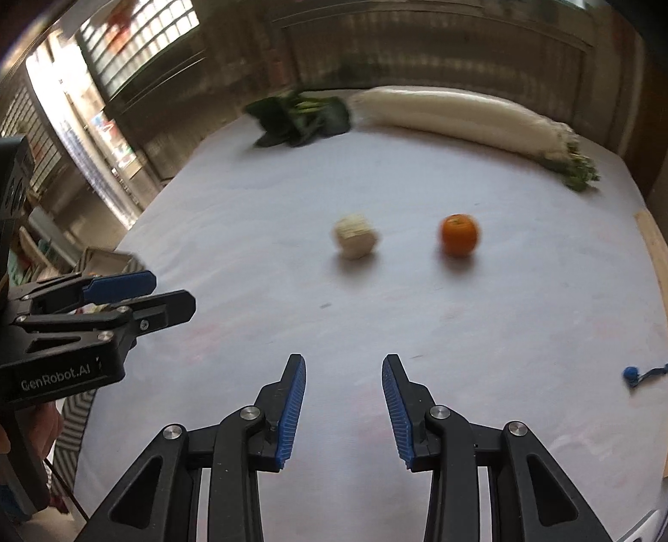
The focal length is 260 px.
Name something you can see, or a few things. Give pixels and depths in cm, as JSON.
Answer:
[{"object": "small orange", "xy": [459, 233], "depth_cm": 17.2}]

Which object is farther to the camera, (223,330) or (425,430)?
(223,330)

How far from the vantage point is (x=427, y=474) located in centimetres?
10.9

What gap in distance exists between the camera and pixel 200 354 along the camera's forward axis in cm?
18.6

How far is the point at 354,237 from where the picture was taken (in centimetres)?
18.7

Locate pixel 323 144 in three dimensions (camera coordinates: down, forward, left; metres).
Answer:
(-0.177, 0.339, 0.015)

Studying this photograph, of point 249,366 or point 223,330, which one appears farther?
point 223,330

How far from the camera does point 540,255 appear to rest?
17.4cm

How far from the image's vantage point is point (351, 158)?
0.301m

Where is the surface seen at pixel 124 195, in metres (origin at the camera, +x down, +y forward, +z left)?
(-0.602, 1.438, 1.540)

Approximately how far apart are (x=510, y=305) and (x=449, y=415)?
128 mm

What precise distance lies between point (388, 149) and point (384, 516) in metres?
0.353

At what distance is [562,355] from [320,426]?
0.567 ft

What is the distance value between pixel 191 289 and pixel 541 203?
14.34 inches

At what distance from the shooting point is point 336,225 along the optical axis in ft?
0.643

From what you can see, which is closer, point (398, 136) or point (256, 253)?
point (256, 253)

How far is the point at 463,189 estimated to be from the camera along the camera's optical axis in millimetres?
234

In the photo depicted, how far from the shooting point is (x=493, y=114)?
0.234 m
